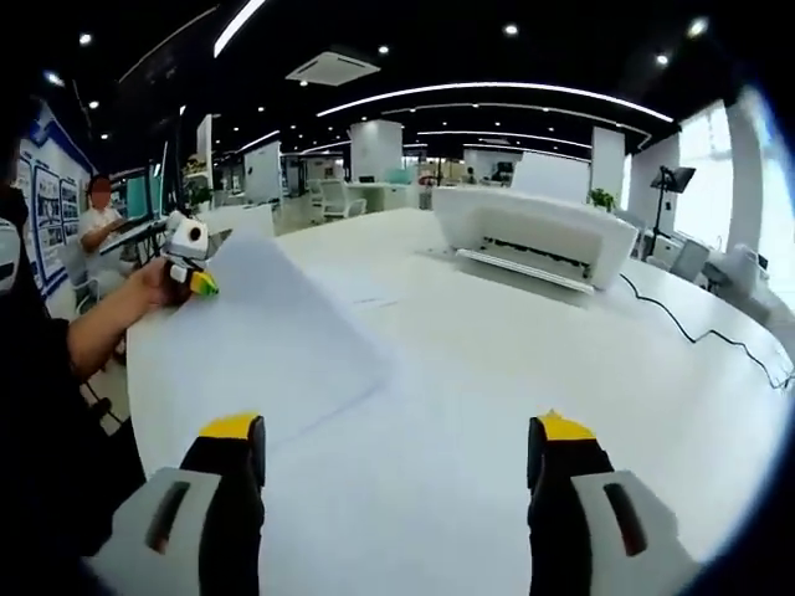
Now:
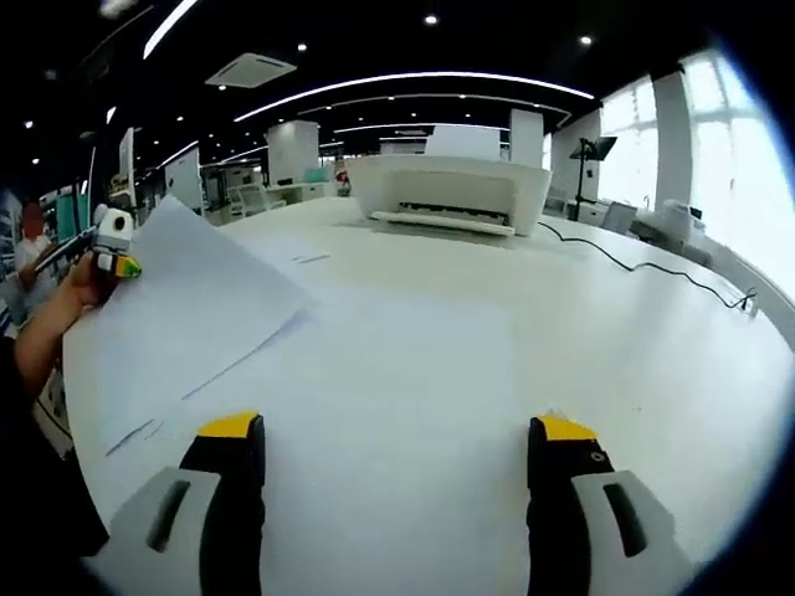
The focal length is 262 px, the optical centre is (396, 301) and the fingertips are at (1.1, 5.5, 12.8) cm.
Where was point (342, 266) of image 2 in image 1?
[415, 312]
